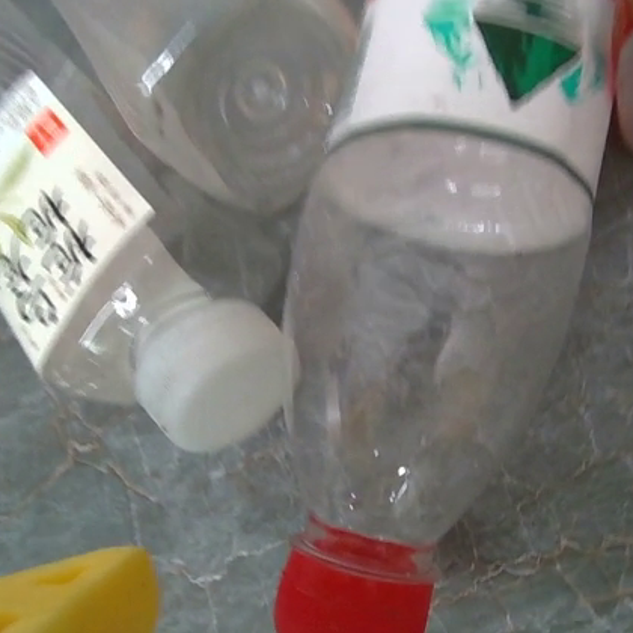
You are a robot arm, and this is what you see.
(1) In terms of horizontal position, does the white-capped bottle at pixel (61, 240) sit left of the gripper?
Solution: yes
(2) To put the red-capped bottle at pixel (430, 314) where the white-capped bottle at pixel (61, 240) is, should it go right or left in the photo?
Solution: left
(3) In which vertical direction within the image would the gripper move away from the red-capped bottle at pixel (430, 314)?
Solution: down
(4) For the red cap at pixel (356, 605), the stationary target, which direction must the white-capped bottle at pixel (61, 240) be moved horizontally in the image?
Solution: right
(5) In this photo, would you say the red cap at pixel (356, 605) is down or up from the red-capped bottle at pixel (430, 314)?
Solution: down
